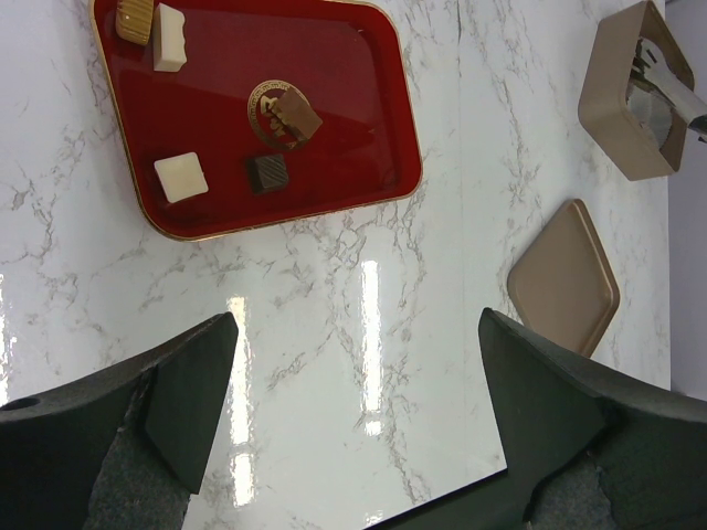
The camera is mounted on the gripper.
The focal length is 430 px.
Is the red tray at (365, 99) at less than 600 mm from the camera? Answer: Yes.
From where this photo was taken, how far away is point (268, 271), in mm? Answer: It's 334 mm away.
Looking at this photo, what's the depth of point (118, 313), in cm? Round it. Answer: About 28 cm from the camera.
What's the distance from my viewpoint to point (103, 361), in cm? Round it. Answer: Somewhere near 27 cm.
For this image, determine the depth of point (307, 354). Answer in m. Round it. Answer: 0.35 m or so.
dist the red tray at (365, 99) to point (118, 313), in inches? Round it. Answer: Close to 10 in.
